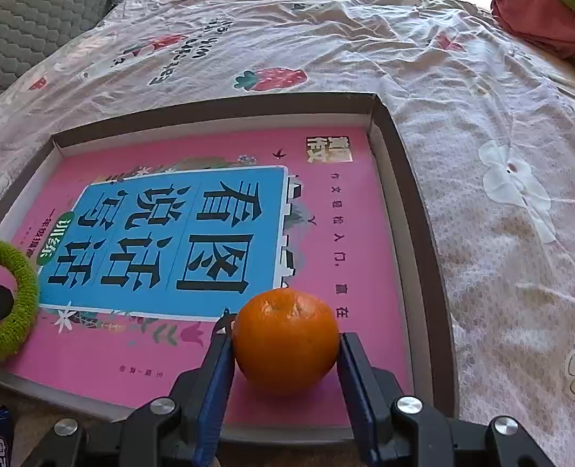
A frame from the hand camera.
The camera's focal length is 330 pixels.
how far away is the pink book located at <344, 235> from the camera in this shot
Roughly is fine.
18 centimeters
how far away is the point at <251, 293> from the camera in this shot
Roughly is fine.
16 centimeters
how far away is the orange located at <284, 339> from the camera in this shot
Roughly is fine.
10 centimeters
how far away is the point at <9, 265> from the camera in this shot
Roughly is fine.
16 centimeters
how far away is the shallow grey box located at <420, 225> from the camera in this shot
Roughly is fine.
15 centimeters
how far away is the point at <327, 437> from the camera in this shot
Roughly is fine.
11 centimeters
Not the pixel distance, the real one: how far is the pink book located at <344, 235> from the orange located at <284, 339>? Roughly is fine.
9 centimeters
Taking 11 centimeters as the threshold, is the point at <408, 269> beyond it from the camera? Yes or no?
yes
